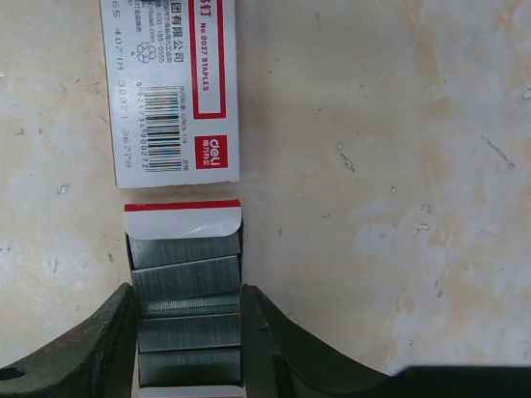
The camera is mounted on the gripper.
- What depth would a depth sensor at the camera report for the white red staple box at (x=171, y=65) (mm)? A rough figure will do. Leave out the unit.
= 123
